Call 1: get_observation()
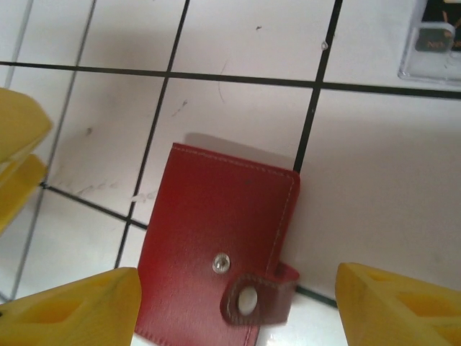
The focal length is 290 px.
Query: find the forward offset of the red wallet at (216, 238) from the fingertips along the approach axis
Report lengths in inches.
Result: 1.8 inches
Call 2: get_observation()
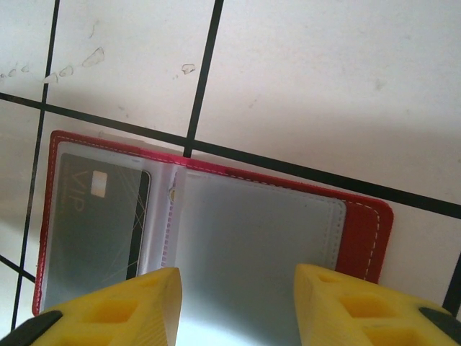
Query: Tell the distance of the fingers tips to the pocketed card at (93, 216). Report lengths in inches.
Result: 3.0 inches
